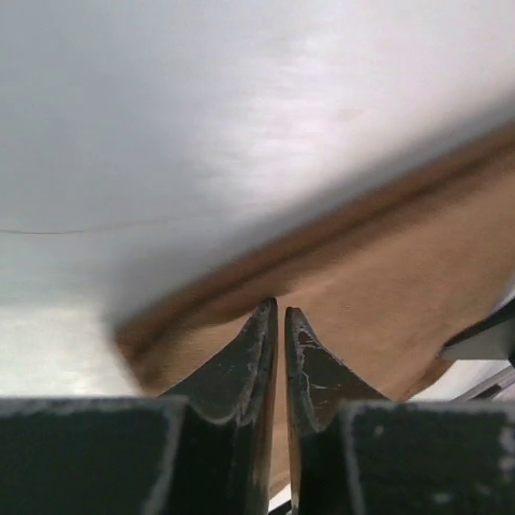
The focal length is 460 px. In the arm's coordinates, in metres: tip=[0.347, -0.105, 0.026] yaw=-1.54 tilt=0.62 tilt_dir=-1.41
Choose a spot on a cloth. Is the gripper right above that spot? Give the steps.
Cloth: at (393, 270)
Going straight down, the gripper lands at: (262, 296)
Offset right in the image ~ 0.066 m
Offset up in the image ~ -0.029 m (measured in the arm's xy plane; from this camera angle, the point appears above the landing spot)
Image right, in the arm's axes = (cos(yaw), sin(yaw)) = (cos(-1.54), sin(-1.54)) = (0.031, -1.000)
Image up, in the arm's axes = (-sin(yaw), cos(yaw)) = (1.000, 0.031)
Move = offset right * image right + offset up * image up = 0.066 * (0.031, -1.000) + (-0.029) * (1.000, 0.031) = (-0.027, -0.067) m
New position = tip + move = (0.347, -0.105) + (-0.027, -0.067) = (0.320, -0.172) m
Length of the move = sqrt((-0.027)**2 + (-0.067)**2) = 0.072 m
Lined up (within 0.02 m)? 0.072 >= 0.02, so no
